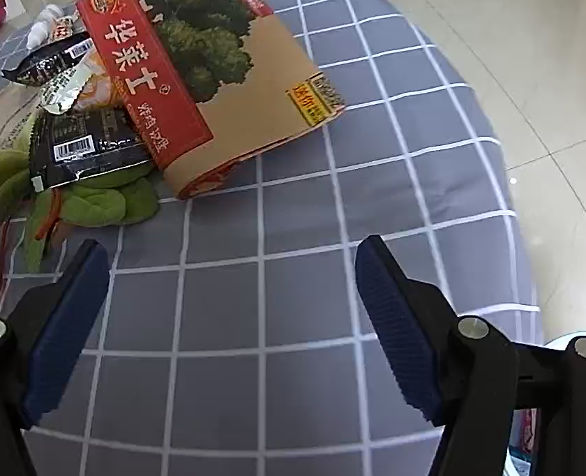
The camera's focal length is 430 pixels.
which one is more distant pixel (403, 301) or pixel (444, 137)
pixel (444, 137)
which one is more distant pixel (361, 366) or pixel (421, 82)
pixel (421, 82)
which one is more distant pixel (192, 63) or pixel (474, 53)
pixel (474, 53)
How far away from the viewer does pixel (298, 204) sit, in mm?
177 millimetres
how far is it pixel (361, 366) to pixel (444, 137)
Use mm.
105 millimetres
Straight-line distance, pixel (421, 82) to pixel (403, 301), in mm?
148 millimetres
